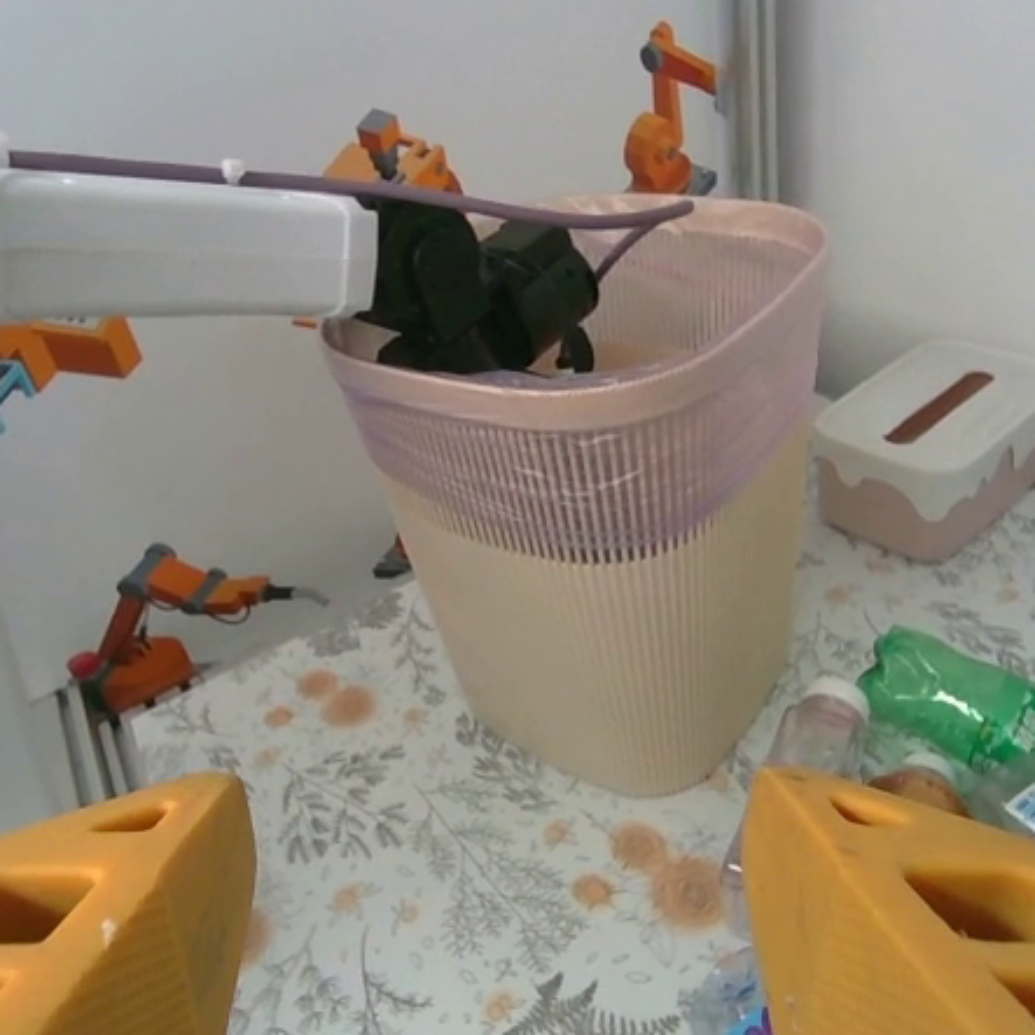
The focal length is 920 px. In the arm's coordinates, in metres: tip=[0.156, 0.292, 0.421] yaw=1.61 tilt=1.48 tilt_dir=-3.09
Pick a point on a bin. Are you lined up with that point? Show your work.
Bin: at (608, 601)
Where the gripper would land if lowered vertically: below the picture
Gap right in the picture ≈ 0.019 m
Gap up in the picture ≈ 0.308 m
Picture right, in the arm's axes = (cos(yaw), sin(yaw)) = (cos(1.61), sin(1.61)) = (-0.039, 0.999)
Picture up, in the arm's axes = (-sin(yaw), cos(yaw)) = (-0.999, -0.039)
Move = gap right × picture right + gap up × picture up = 0.019 × (-0.039, 0.999) + 0.308 × (-0.999, -0.039) = (-0.308, 0.007) m
New position = tip + move = (0.156, 0.292) + (-0.308, 0.007) = (-0.152, 0.299) m
Length of the move = √((-0.308)² + 0.007²) = 0.308 m
Lined up (within 0.02 m)? 0.308 ≥ 0.02, so no
